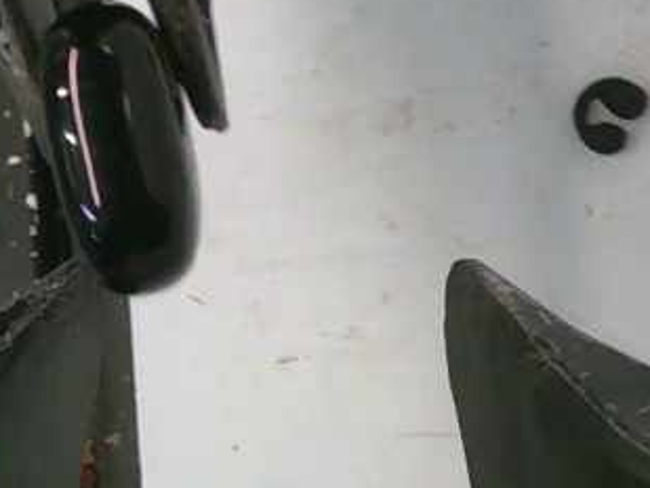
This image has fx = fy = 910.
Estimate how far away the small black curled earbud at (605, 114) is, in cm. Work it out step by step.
Physical size ≈ 2.6 cm
Opposite edges: (587, 145), (626, 80)
Apparent size = √((626 − 587)² + (145 − 80)²) = 76 px
Depth = focal length × physical size ÷ apparent size = 910 × 2.6 ÷ 76 = 31.1 cm
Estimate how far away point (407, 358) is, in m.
0.319
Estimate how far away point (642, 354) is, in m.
0.307
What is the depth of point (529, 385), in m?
0.096
